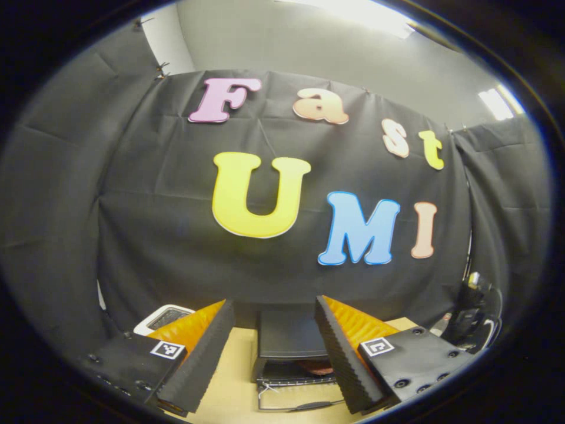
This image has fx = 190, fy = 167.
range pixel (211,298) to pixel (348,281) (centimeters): 55.3
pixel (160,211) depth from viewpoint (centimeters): 59.7
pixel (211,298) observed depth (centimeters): 61.9
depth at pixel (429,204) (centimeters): 76.3
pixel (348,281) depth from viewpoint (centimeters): 69.0
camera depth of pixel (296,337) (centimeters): 38.4
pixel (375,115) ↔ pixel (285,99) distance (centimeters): 48.4
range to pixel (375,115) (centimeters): 78.7
